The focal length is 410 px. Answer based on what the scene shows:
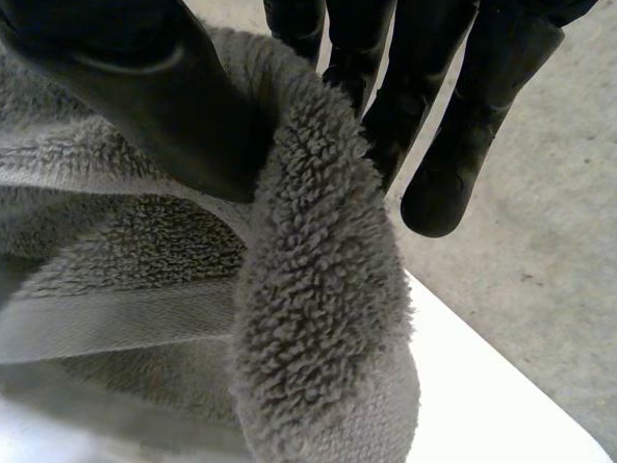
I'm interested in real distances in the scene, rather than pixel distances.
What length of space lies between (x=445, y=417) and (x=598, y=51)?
17.84 inches

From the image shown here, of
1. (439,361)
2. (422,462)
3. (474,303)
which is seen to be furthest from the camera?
(474,303)

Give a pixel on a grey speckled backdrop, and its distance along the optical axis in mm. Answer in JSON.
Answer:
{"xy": [566, 250], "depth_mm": 532}

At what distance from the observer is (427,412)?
0.37m

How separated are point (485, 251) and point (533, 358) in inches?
6.44

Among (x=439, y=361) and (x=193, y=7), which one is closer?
(x=439, y=361)

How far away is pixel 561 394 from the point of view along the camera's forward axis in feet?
1.85

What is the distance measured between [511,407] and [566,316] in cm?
15.6

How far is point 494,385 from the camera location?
0.50m

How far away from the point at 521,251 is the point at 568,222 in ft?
0.22

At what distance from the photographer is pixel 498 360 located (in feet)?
1.86

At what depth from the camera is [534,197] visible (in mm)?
538

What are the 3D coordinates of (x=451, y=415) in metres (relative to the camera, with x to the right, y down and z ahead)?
(0.135, 0.175, 0.388)

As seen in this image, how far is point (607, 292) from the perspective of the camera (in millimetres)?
521

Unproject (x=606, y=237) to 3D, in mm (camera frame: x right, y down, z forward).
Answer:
(371, 8, 511)

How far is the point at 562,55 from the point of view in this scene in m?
0.50

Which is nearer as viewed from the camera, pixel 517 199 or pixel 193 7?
pixel 517 199

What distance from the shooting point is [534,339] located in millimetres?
567

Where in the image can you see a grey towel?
(317, 332)
